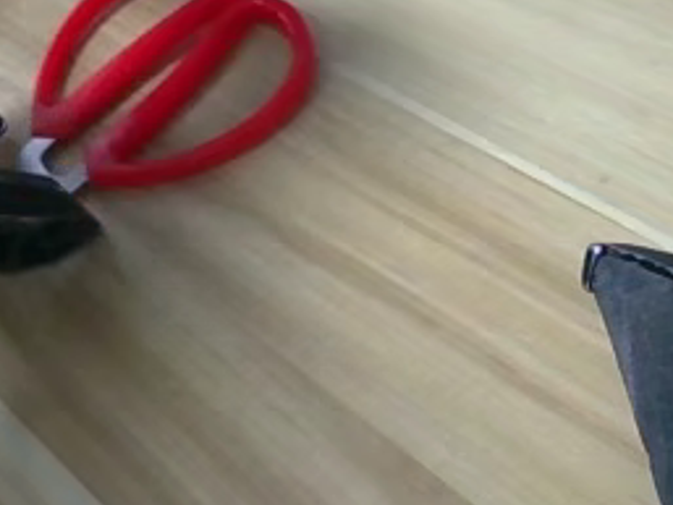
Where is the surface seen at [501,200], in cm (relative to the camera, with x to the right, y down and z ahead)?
(4.2, -1.4, 28.1)

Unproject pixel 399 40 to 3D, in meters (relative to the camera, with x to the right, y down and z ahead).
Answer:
(0.018, -0.063, 0.314)

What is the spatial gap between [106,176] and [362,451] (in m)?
0.11

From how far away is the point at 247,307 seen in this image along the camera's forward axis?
273mm

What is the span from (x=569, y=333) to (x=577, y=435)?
0.083 ft

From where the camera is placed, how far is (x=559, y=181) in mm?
282

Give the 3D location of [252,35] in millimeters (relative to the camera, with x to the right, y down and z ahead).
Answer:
(-27, -69, 325)

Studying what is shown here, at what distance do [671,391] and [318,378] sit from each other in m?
0.17

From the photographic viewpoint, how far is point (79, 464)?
255mm

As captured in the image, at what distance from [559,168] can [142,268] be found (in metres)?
0.11

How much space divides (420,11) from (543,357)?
0.12 m

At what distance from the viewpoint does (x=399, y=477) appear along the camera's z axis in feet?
0.80

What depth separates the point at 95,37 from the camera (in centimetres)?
33.5

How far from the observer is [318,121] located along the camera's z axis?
0.30 meters

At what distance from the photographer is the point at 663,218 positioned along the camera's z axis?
0.27 metres

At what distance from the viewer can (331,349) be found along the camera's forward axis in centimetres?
26.3

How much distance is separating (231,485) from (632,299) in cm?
16.1

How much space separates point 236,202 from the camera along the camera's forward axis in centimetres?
29.1

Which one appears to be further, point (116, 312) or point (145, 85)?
point (145, 85)

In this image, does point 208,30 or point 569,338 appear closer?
point 569,338
